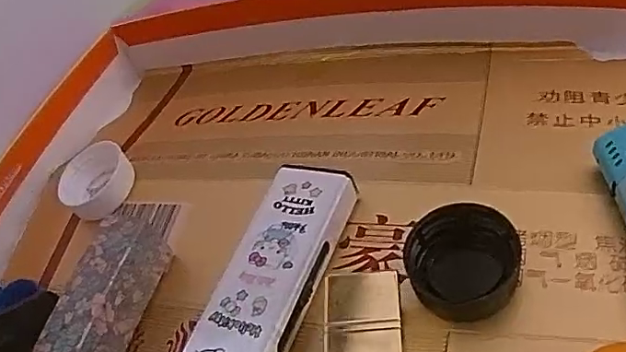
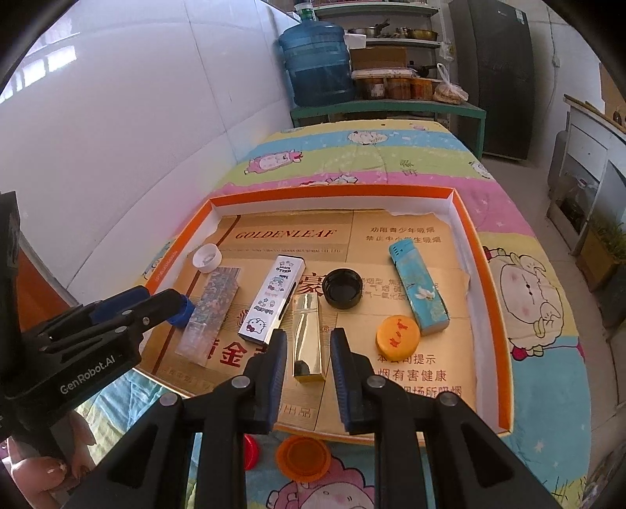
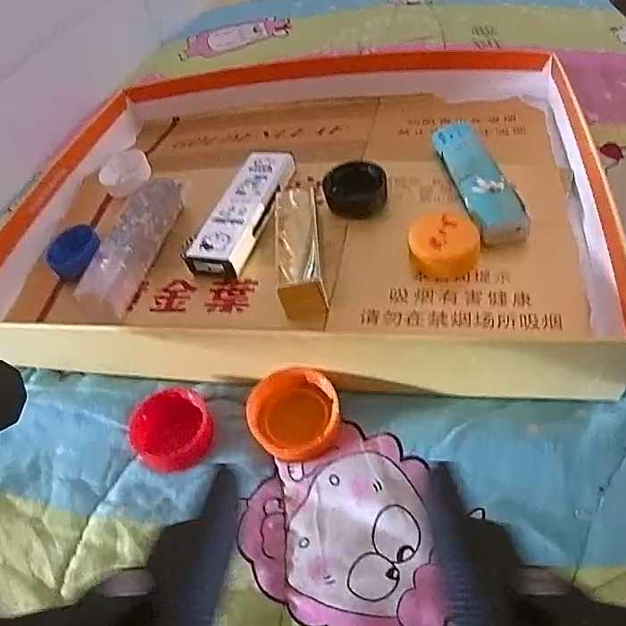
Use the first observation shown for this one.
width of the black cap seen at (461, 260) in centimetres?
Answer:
roughly 3.0cm
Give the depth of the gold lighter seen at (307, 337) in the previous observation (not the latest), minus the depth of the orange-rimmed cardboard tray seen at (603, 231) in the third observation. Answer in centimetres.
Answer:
-4.9cm
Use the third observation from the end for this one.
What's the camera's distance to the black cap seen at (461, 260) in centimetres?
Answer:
roughly 14.5cm
